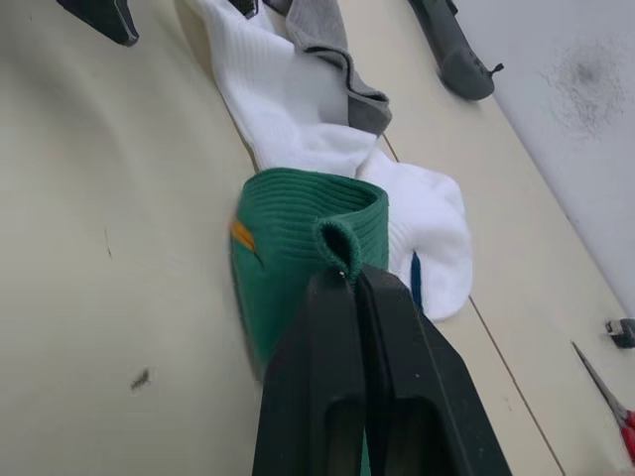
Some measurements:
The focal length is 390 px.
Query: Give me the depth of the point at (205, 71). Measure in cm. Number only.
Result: 20.6
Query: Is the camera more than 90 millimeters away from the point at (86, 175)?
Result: yes
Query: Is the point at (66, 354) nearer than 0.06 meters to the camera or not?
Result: no
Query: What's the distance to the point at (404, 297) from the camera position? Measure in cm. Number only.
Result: 7.6
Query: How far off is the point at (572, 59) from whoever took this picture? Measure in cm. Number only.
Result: 54.0
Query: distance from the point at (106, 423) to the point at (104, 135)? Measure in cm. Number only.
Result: 10.4
